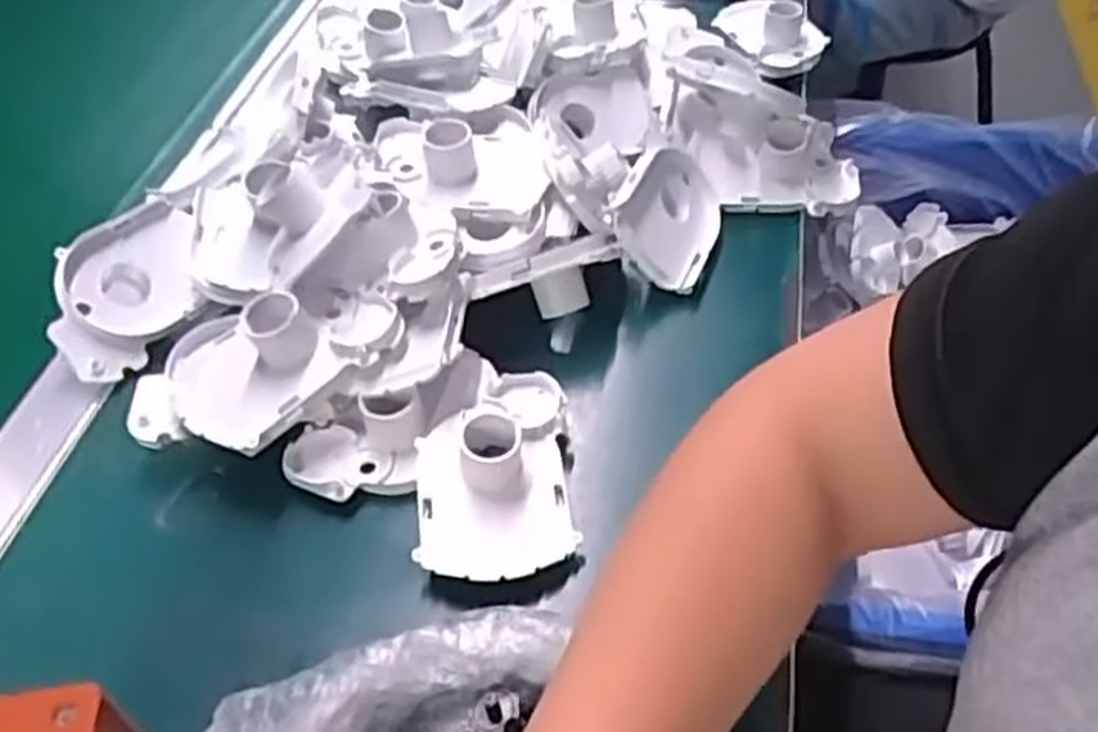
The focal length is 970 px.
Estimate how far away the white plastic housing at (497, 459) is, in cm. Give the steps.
Edges: (486, 362), (486, 584)
Real span ≈ 10.1 cm
Span in pixels = 584 - 362 = 222 px
Distance from the camera = focal length * real span / span in pixels = 970 * 10.1 / 222 = 44.1 cm
